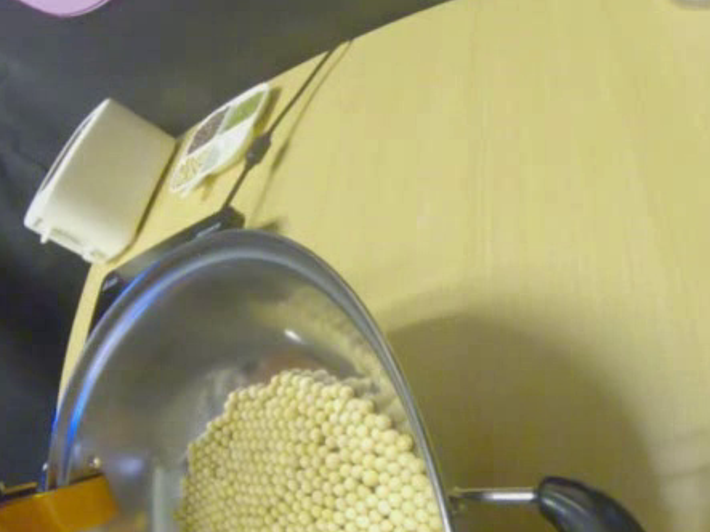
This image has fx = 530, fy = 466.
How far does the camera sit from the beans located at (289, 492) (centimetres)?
Close to 21.8 centimetres.
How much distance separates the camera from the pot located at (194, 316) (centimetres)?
That's 23.4 centimetres.
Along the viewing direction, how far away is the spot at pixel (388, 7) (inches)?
The depth is 19.9 inches.
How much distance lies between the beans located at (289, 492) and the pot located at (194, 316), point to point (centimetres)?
The distance is about 10.1 centimetres.
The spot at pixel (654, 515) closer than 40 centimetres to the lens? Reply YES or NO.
YES
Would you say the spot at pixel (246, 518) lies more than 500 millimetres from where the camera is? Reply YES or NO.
NO
